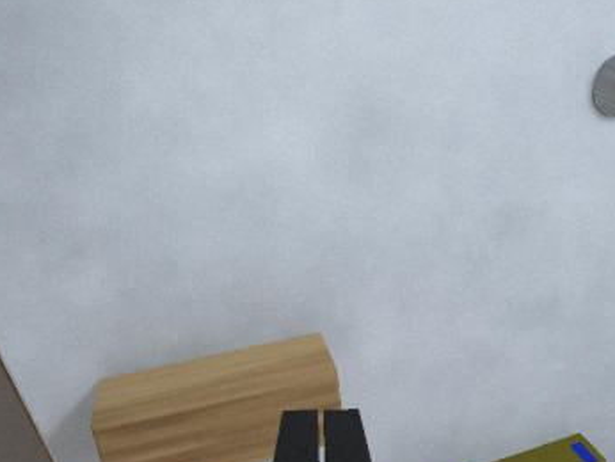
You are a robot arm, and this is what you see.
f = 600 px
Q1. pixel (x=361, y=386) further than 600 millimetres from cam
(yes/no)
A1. no

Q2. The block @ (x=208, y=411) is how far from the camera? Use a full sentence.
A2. The block @ (x=208, y=411) lies at roughly 21.1 centimetres from the camera.

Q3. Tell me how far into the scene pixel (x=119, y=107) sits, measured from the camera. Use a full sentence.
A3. From where the picture was taken, pixel (x=119, y=107) is about 19.9 centimetres away.

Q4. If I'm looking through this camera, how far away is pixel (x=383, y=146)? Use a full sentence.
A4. The distance between the lens and pixel (x=383, y=146) is 22.3 centimetres.

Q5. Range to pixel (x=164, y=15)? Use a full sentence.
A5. In camera coordinates, pixel (x=164, y=15) has a depth of 19.2 centimetres.

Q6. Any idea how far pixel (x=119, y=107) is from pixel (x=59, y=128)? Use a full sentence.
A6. The direct distance between pixel (x=119, y=107) and pixel (x=59, y=128) works out to 2.1 centimetres.

